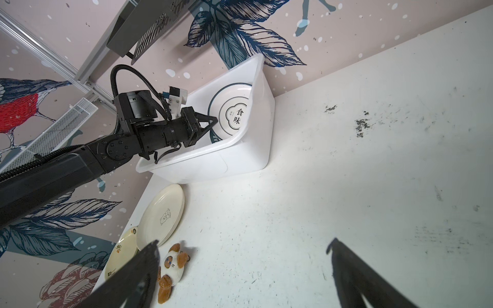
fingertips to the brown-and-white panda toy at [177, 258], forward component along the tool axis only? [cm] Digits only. 18.6
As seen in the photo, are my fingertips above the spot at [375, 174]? No.
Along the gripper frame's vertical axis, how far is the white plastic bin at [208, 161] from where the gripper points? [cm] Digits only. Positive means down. 12.1
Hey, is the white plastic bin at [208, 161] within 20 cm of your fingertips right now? No.
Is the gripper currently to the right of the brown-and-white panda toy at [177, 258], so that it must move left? Yes.
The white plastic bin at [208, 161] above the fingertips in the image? Yes.
